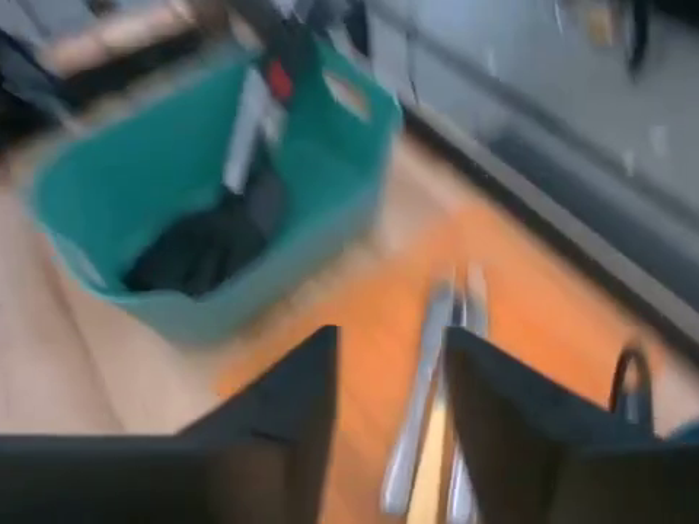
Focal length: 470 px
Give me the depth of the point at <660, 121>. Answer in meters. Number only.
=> 1.66
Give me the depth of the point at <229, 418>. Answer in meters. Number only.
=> 0.06
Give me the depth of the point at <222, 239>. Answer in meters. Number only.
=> 0.42
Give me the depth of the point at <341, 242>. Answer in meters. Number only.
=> 0.42
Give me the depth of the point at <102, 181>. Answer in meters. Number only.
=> 0.40
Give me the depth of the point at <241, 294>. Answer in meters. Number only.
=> 0.36
